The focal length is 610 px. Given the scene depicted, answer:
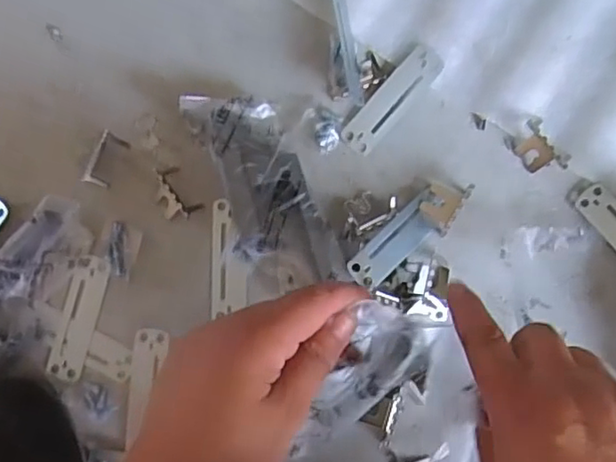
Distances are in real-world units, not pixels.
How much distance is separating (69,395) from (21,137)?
20.3 centimetres

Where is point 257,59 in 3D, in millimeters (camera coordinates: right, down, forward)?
(-40, -136, 484)

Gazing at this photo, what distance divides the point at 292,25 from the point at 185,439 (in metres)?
0.337

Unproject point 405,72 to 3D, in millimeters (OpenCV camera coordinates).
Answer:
(75, -121, 462)

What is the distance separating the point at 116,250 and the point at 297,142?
16.1cm

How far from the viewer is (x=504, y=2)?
45.6cm

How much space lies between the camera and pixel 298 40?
1.570ft

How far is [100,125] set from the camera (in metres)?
0.482

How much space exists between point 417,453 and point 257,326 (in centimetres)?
24.5

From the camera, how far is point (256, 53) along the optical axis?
1.590ft

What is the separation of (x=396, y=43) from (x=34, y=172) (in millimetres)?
297

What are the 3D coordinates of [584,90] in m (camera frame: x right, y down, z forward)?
(0.209, -0.106, 0.449)

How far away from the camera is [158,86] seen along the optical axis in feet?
1.587

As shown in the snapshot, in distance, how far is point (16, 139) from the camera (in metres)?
0.490

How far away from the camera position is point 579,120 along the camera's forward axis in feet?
1.482

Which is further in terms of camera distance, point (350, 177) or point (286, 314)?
point (350, 177)

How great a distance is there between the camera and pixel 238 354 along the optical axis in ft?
0.868

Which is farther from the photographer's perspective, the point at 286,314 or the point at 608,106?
the point at 608,106

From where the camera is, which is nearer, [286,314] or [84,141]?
[286,314]

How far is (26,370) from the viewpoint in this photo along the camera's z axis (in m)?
0.477

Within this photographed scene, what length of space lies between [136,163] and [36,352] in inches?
6.40
